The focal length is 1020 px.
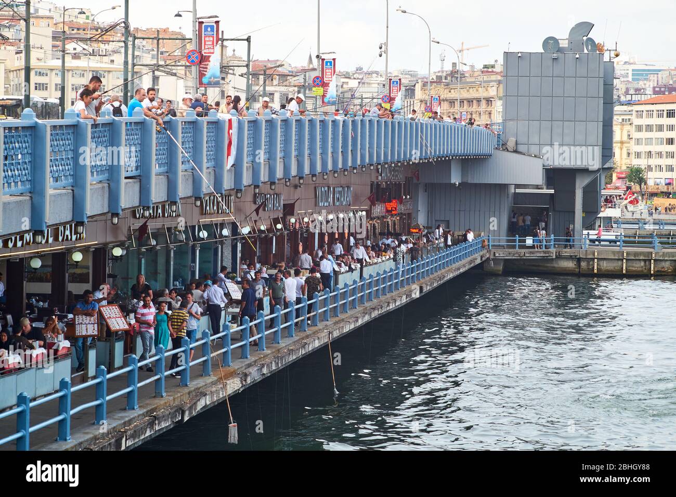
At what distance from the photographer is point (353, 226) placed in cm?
4397

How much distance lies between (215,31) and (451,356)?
1235 centimetres

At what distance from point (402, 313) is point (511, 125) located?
24445 mm

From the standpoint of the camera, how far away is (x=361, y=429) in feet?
73.9

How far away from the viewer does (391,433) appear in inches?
878

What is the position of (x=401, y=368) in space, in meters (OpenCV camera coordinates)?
(1.87, 3.53, 29.98)

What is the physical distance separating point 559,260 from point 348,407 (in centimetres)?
3672

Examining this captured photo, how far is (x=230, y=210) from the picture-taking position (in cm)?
3014

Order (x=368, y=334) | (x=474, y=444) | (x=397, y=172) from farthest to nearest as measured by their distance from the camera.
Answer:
1. (x=397, y=172)
2. (x=368, y=334)
3. (x=474, y=444)

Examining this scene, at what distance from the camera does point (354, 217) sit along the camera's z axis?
4400 centimetres

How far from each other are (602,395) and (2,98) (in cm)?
1724

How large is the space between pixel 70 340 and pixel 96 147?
14.8 feet

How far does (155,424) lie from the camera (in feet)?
53.5

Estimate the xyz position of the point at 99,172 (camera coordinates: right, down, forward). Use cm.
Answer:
(-380, -121, 1622)

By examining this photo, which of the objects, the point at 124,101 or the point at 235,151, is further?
the point at 124,101

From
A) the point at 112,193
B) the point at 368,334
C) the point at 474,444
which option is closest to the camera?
the point at 112,193

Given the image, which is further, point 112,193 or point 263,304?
point 263,304

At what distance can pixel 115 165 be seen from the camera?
16547 millimetres

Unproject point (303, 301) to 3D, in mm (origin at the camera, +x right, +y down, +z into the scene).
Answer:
(-868, 1338, 25594)

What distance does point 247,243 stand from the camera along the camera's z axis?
1305 inches

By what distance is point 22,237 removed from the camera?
61.8ft

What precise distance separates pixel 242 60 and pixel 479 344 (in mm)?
30520

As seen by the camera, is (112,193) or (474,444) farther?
(474,444)
